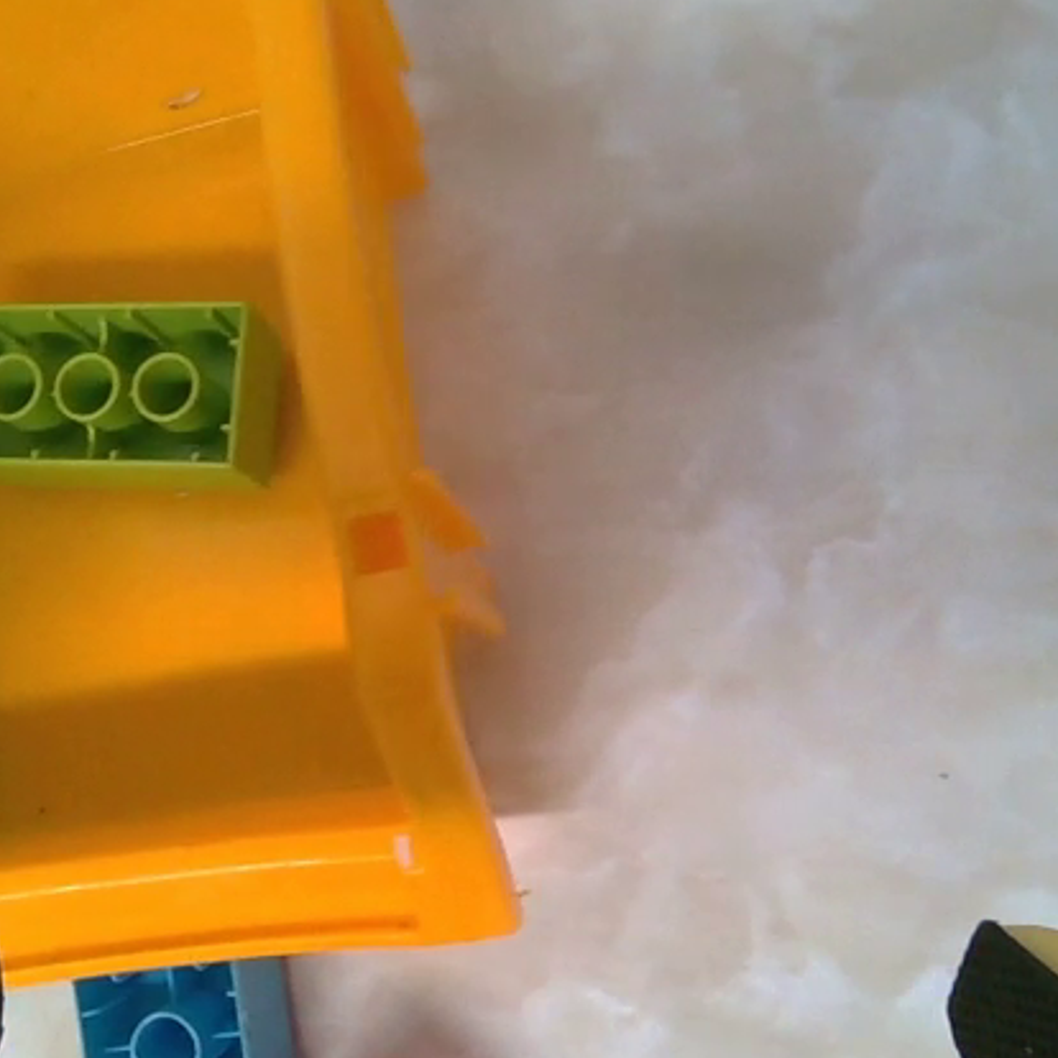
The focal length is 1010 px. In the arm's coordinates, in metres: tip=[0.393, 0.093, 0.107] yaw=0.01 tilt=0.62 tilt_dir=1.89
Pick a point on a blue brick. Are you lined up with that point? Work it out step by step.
Blue brick: pixel (190, 1046)
Spot straight below the gripper: (579, 856)
Gap right in the image ≈ -0.068 m
Gap up in the image ≈ -0.033 m
Image right, in the arm's axes = (cos(yaw), sin(yaw)) = (cos(0.01), sin(0.01)) = (1.000, 0.010)
Image up, in the arm's axes = (-sin(yaw), cos(yaw)) = (-0.010, 1.000)
Move = gap right * image right + gap up * image up = -0.068 * (1.000, 0.010) + (-0.033) * (-0.010, 1.000) = (-0.068, -0.034) m
New position = tip + move = (0.393, 0.093) + (-0.068, -0.034) = (0.325, 0.059) m
Distance to move = sqrt((-0.068)^2 + (-0.034)^2) = 0.076 m
Lined up (within 0.02 m)? 0.076 >= 0.02, so no
